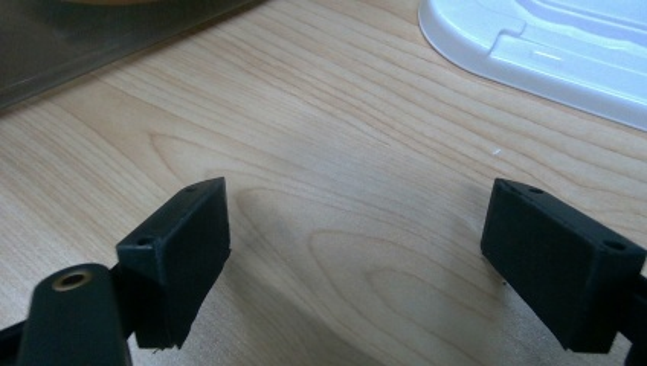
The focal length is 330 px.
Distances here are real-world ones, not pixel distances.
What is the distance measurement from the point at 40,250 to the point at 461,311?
13.4 centimetres

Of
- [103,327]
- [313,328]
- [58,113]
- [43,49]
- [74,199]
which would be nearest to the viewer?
[103,327]

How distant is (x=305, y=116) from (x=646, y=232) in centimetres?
11.7

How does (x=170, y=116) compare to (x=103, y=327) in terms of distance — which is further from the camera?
(x=170, y=116)

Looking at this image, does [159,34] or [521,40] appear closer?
[521,40]

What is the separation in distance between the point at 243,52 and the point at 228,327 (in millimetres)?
115

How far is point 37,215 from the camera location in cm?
11.5

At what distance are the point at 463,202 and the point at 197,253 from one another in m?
0.083

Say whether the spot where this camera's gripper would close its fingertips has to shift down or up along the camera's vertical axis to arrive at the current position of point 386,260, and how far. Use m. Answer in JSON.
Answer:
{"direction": "down", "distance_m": 0.017}

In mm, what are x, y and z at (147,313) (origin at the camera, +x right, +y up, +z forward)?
(-34, -25, 63)

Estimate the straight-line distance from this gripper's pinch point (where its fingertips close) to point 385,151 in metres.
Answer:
0.024

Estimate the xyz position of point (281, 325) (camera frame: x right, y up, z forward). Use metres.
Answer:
(-0.012, -0.041, 0.094)

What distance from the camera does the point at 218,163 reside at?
12.2 cm

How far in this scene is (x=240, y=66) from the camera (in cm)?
14.6

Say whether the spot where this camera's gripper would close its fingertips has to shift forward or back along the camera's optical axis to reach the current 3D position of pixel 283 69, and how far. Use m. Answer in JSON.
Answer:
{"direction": "forward", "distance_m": 0.031}

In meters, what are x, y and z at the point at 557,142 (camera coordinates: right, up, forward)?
(0.084, 0.014, 0.118)

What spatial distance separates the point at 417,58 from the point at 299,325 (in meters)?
0.116

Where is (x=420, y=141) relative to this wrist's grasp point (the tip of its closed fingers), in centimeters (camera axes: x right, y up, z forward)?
(2.7, 2.2, 0.9)

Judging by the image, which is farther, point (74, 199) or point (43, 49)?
point (43, 49)

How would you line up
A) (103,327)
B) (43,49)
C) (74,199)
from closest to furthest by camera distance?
1. (103,327)
2. (74,199)
3. (43,49)

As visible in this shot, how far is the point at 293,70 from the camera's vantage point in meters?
0.143

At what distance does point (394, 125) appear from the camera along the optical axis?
4.96 inches

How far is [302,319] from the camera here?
94mm

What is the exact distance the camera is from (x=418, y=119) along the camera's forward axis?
12.7 centimetres

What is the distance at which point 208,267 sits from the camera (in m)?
0.080

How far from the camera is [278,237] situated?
0.107 m

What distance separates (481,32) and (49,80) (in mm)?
188
